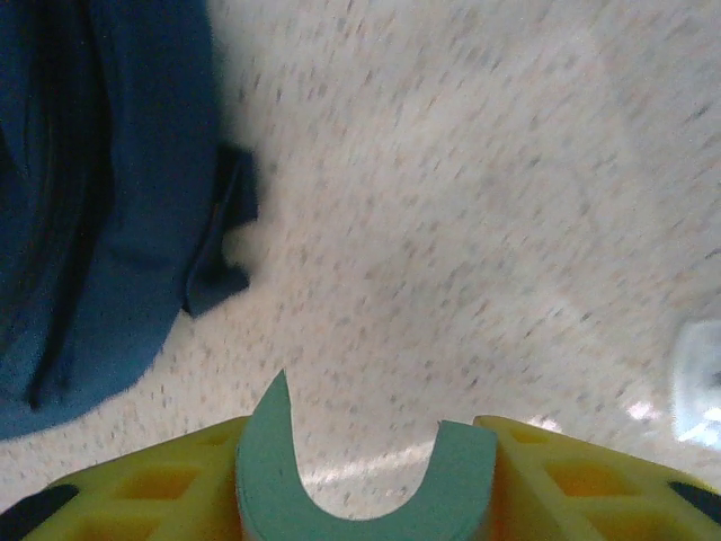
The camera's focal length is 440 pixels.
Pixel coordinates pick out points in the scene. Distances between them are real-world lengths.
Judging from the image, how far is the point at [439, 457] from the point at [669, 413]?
5.2 in
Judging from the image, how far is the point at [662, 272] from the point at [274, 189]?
5.8 in
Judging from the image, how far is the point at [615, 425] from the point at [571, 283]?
2.2 in
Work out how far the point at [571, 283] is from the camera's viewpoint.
6.2 in
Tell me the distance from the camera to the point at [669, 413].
6.2 in
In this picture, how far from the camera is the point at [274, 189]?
7.0 in
